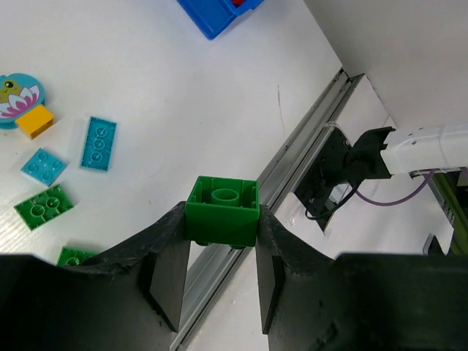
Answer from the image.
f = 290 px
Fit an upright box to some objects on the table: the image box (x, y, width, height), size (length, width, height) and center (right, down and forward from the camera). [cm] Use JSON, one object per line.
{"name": "yellow toy brick", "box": [16, 105, 37, 34], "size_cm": [3.3, 2.2, 3.1], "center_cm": [-22.3, -5.8, 32.1]}
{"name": "blue toy brick", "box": [81, 117, 35, 54], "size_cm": [6.4, 3.1, 2.0], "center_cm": [-16.9, -3.9, 35.9]}

